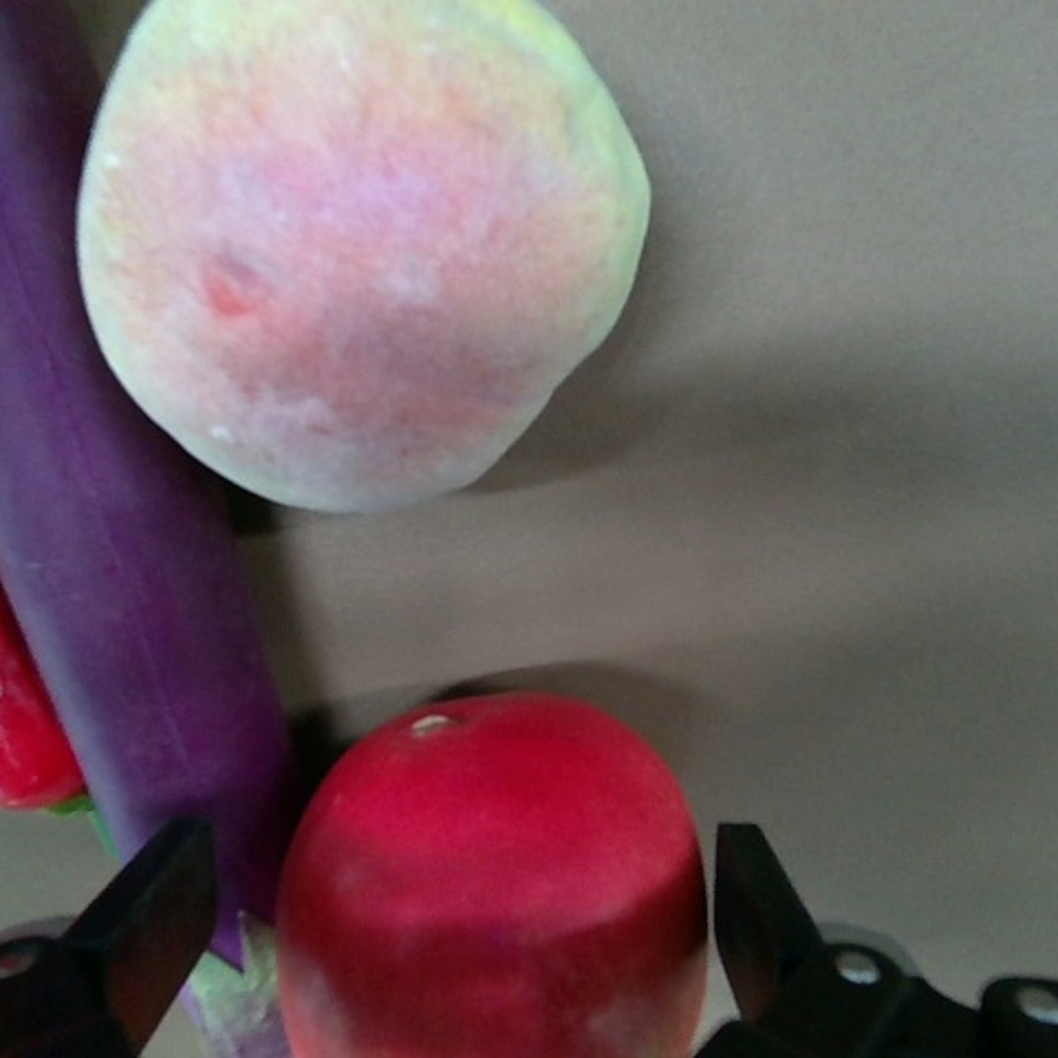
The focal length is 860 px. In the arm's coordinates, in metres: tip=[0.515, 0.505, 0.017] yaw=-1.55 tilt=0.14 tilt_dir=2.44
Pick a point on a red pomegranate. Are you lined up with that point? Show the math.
Red pomegranate: at (488, 880)
Where the gripper would land: (471, 843)
Error right in the image ≈ 0.007 m
Error up in the image ≈ 0.016 m (as if seen from straight overhead; perspective puts the point's pixel below the landing spot)
Image right, in the arm's axes = (cos(yaw), sin(yaw)) = (cos(-1.55), sin(-1.55)) = (0.021, -1.000)
Image up, in the arm's axes = (-sin(yaw), cos(yaw)) = (1.000, 0.021)
Move = error right * image right + error up * image up = 0.007 * (0.021, -1.000) + 0.016 * (1.000, 0.021) = (0.016, -0.007) m
Goal = tip + move = (0.515, 0.505) + (0.016, -0.007) = (0.531, 0.498) m
Length of the move = sqrt(0.016^2 + (-0.007)^2) = 0.017 m
Lined up (within 0.02 m)? 0.017 < 0.02, so yes
